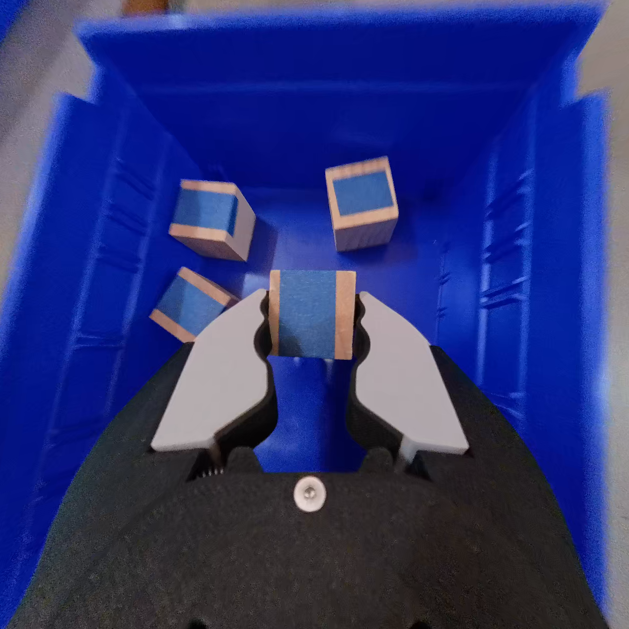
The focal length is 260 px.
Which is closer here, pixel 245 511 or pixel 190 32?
pixel 245 511

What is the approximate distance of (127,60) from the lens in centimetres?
12.8

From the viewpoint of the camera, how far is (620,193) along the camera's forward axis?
0.181m

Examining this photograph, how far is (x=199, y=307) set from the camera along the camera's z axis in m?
0.162

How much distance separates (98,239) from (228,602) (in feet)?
0.518

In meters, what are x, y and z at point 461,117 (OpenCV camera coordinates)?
(0.075, -0.100, 0.134)

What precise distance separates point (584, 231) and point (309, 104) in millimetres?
132

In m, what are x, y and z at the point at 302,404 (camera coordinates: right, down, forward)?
(-0.008, 0.063, 0.184)

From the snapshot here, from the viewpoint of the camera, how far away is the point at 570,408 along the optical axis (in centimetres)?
8.4

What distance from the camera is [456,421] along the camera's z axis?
68mm

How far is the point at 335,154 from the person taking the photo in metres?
0.166

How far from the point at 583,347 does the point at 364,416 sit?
0.242 ft

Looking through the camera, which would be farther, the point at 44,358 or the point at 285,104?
the point at 285,104

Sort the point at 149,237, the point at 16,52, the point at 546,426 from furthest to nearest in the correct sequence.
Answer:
the point at 16,52 → the point at 149,237 → the point at 546,426

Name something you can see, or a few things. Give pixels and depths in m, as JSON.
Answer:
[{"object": "held cube", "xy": [312, 314], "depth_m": 0.117}, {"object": "blue bin", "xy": [305, 101], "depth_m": 0.136}]

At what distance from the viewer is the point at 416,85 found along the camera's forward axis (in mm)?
122

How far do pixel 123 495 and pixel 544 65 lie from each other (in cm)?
19.8

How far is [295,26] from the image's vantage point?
4.22 inches
